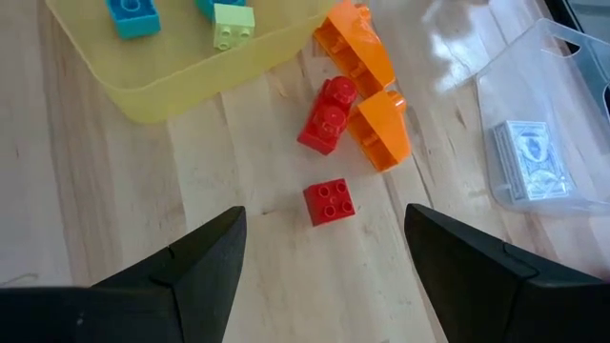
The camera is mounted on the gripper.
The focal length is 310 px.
Tell me how far into the scene point column 49, row 56 sits, measured from the camera. (in m) Return JSON. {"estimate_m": 0.231}
Tell me how far into the scene point column 443, row 21 sits, measured from the camera. (in m) Return JSON. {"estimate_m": 0.393}
Tell me how far into the scene point column 223, row 98 sits, measured from the camera. (in m) Return JSON. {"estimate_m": 0.266}
Tell me how far into the scene point column 511, row 319 sits, measured from the camera. (in m) Return JSON. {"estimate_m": 0.061}
